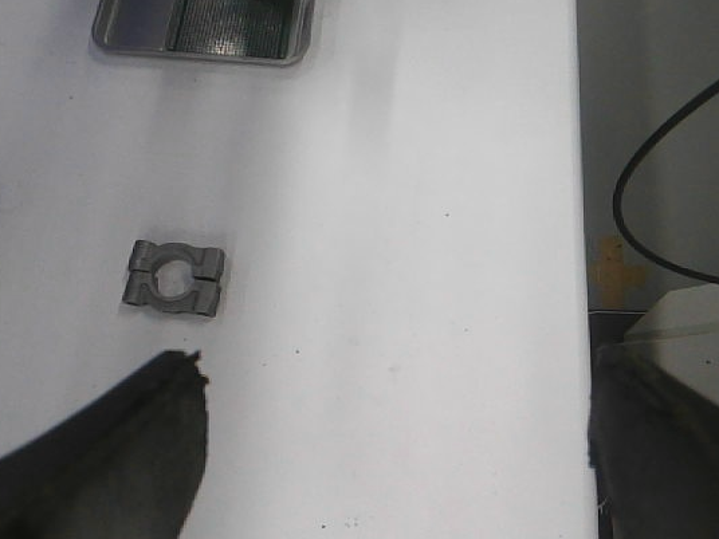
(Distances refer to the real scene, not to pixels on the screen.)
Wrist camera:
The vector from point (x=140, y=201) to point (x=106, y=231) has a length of 26 mm.
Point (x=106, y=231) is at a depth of 403 mm.
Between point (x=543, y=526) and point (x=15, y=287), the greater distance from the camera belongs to point (x=15, y=287).
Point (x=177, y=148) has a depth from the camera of 419 mm.
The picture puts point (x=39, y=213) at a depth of 408 mm.
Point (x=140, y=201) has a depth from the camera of 408 mm.
